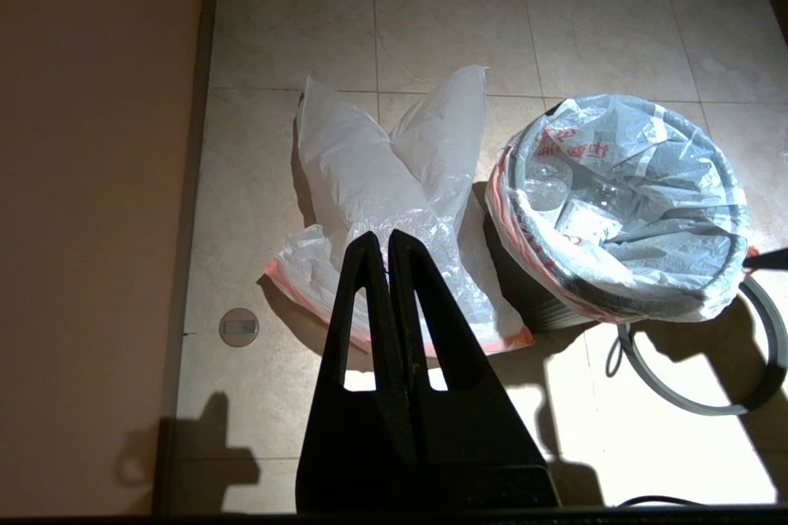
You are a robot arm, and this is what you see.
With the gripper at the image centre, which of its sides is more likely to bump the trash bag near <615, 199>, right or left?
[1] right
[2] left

[1] right

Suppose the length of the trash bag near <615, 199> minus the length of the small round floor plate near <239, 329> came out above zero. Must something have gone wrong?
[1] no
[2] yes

[1] no

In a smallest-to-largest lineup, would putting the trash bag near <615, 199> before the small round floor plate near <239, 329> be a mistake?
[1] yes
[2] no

[1] yes

